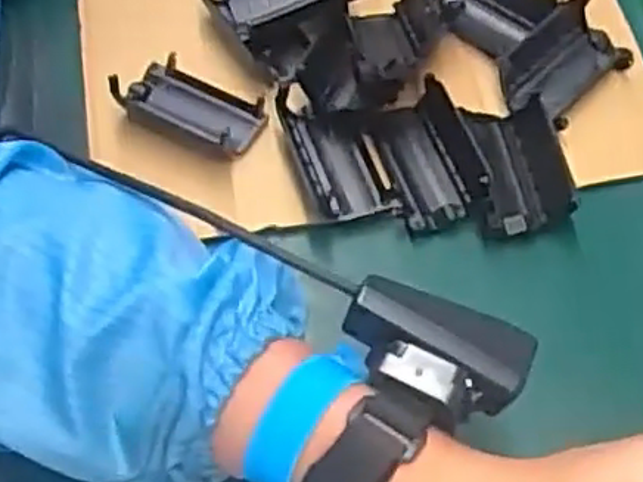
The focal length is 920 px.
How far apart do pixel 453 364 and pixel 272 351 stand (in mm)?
68

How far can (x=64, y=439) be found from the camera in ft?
1.15

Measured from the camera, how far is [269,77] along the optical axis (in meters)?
0.49

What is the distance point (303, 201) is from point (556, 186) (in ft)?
0.42

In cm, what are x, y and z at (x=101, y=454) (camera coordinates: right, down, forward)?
(-8.5, 8.2, 35.3)

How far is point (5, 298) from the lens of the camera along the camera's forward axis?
357 mm

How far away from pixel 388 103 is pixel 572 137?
9.6cm

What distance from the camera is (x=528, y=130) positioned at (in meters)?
0.48

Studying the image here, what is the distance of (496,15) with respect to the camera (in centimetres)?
51.0

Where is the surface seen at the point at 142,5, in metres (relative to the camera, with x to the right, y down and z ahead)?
(-0.136, -0.179, 0.704)

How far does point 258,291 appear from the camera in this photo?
0.36 metres

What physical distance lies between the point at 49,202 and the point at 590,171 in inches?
10.45

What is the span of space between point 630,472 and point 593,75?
0.860 ft

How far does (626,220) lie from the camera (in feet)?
1.47

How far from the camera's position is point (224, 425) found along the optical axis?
34.2cm

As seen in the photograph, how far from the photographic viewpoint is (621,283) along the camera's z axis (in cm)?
43.6

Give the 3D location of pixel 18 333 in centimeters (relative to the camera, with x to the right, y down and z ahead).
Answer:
(-11.8, 3.6, 35.6)
